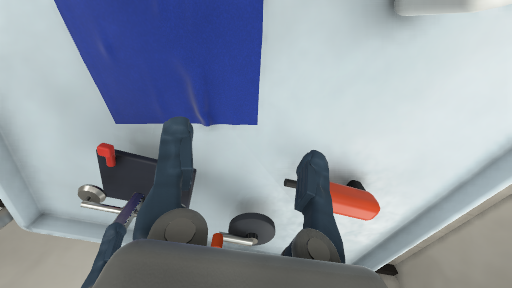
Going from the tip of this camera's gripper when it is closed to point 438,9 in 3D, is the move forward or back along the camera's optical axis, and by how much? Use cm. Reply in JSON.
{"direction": "forward", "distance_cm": 5.9}

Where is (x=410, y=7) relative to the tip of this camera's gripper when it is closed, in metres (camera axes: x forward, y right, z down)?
(0.088, 0.184, -0.160)

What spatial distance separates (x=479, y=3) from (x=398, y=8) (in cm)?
9.5

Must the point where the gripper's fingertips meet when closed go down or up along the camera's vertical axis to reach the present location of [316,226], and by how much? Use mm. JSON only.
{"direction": "down", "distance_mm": 34}

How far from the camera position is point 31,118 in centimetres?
33.9

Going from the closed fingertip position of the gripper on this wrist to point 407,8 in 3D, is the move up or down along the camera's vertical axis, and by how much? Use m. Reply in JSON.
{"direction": "up", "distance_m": 0.163}

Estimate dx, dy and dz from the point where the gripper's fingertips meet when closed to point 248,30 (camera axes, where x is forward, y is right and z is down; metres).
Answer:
(0.136, -0.006, -0.163)

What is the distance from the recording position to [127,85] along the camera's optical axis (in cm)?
30.3

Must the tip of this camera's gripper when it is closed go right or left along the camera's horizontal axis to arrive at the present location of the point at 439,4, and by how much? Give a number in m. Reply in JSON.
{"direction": "right", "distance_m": 0.183}

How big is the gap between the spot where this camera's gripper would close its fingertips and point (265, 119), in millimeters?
220

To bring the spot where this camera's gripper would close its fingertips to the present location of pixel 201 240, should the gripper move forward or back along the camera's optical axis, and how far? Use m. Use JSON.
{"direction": "back", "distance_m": 0.064}

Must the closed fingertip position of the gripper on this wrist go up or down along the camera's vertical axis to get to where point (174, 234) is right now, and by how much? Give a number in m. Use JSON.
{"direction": "down", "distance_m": 0.026}

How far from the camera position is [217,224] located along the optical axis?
52.1 centimetres

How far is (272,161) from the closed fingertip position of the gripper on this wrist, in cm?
27.4

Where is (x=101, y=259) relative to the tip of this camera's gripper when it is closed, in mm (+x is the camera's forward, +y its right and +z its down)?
(65, -155, 117)

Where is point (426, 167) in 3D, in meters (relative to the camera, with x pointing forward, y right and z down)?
(0.399, 0.373, 0.051)

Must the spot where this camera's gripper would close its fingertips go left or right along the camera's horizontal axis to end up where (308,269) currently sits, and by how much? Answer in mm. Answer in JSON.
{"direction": "right", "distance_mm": 18}

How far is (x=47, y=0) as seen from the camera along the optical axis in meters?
0.24
